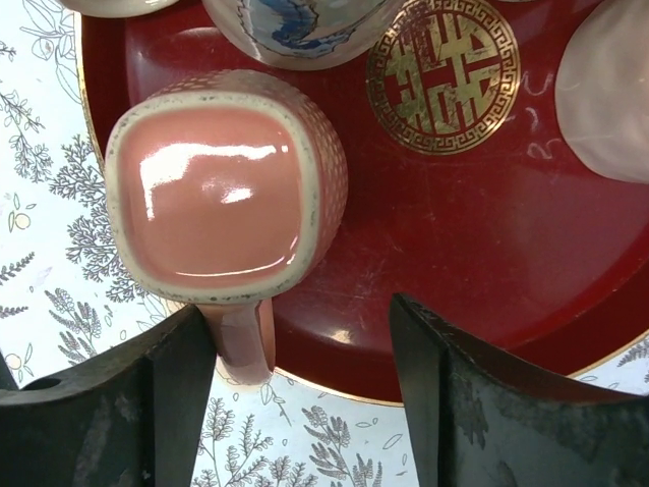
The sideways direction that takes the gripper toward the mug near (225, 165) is left.
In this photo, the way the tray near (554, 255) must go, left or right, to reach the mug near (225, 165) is left.
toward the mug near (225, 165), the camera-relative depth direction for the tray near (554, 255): closer
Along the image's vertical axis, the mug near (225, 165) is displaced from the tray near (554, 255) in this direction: up.
